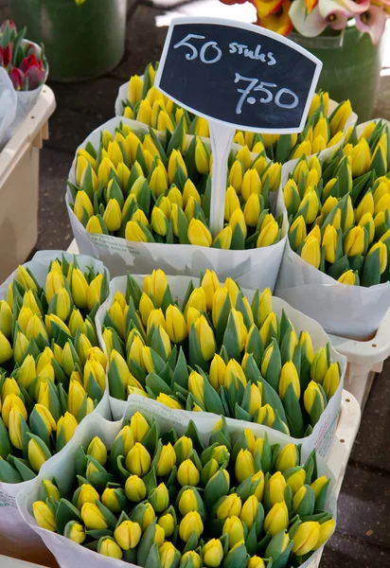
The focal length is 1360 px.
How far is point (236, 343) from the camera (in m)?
1.443
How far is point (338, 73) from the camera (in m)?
2.246
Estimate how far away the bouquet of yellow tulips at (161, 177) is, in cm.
160.2
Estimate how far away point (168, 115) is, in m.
1.701
